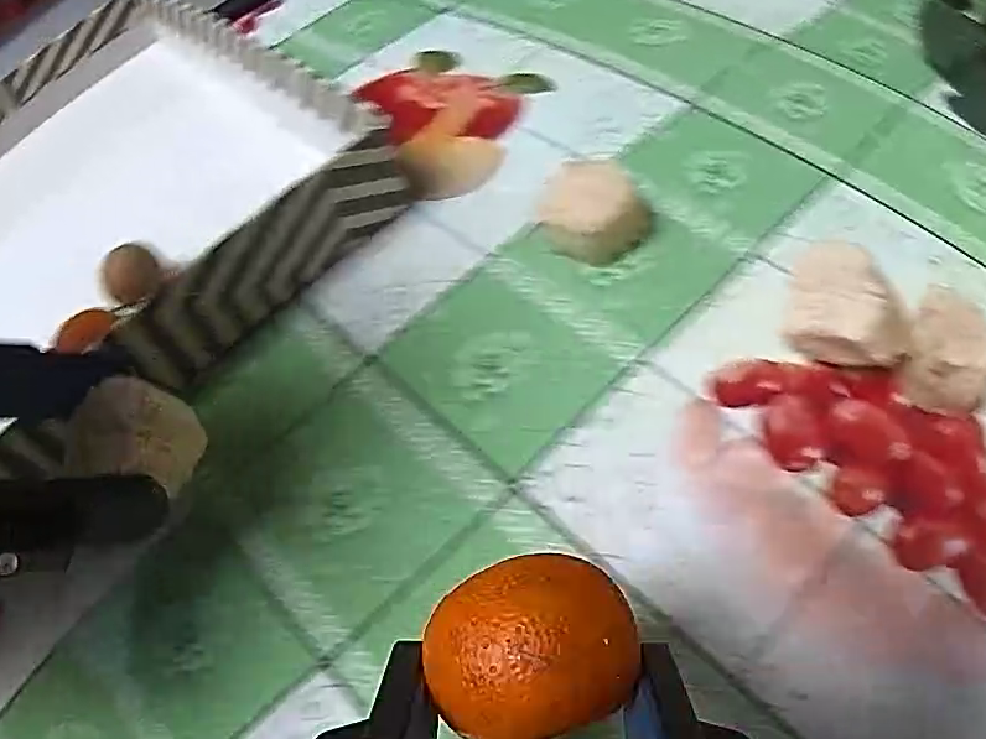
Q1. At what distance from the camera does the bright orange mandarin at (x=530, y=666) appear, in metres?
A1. 0.103 metres.

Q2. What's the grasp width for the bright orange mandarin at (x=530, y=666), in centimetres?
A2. 3.2 centimetres.

